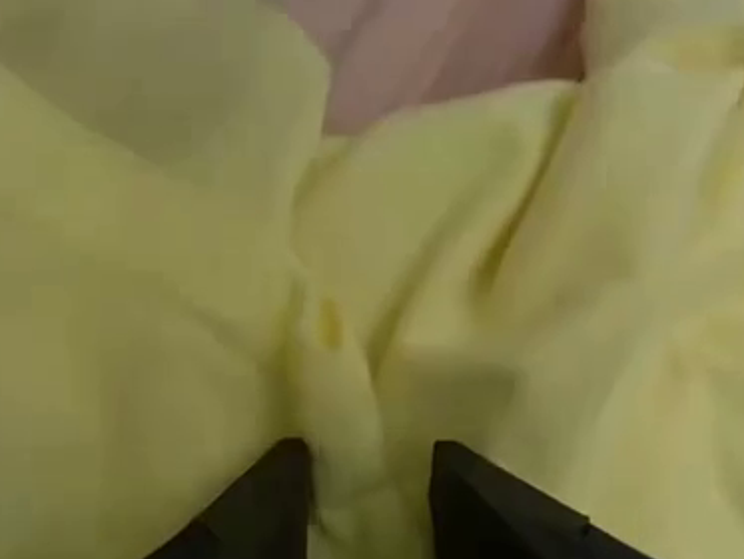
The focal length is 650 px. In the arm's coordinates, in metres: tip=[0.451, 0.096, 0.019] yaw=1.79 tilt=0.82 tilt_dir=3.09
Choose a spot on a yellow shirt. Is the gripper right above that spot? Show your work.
Yellow shirt: pixel (354, 486)
Where the gripper would land: (383, 477)
Gap right in the image ~ -0.005 m
Gap up in the image ~ -0.001 m
Image right, in the arm's axes = (cos(yaw), sin(yaw)) = (cos(1.79), sin(1.79)) = (-0.217, 0.976)
Image up, in the arm's axes = (-sin(yaw), cos(yaw)) = (-0.976, -0.217)
Move = gap right * image right + gap up * image up = -0.005 * (-0.217, 0.976) + (-0.001) * (-0.976, -0.217) = (0.002, -0.005) m
Target = tip + move = (0.451, 0.096) + (0.002, -0.005) = (0.453, 0.091) m
Length of the move = sqrt(0.002**2 + (-0.005)**2) = 0.005 m
Lined up (within 0.02 m)? 0.005 < 0.02, so yes
